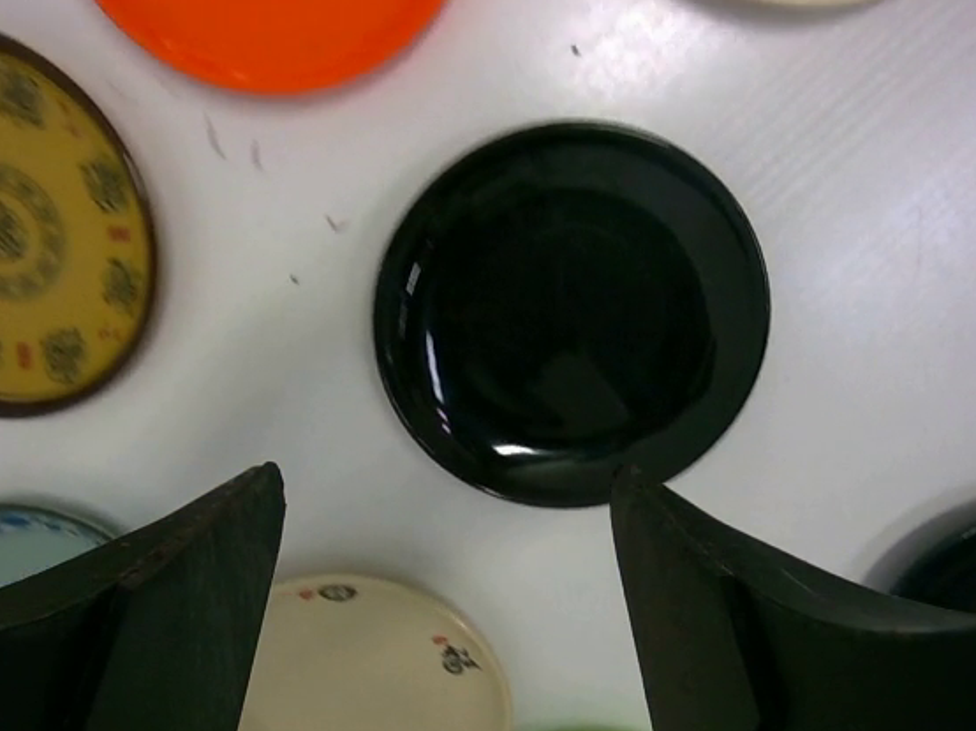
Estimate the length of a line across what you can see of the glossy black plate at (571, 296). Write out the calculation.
Actual size ≈ 14.9 cm
Edge pixels: (384, 384), (756, 243)
Apparent size = √((756 − 384)² + (384 − 243)²) = 398 px
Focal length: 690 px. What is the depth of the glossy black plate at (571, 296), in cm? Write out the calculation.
Depth = focal length × actual size ÷ apparent size = 690 × 14.9 ÷ 398 = 25.8 cm
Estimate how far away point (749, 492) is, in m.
0.300
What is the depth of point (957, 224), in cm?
25.9
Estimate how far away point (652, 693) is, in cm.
11.9
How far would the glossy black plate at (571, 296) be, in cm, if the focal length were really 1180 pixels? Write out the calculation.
Depth = focal length × actual size ÷ apparent size = 1180 × 14.9 ÷ 398 = 44.2 cm
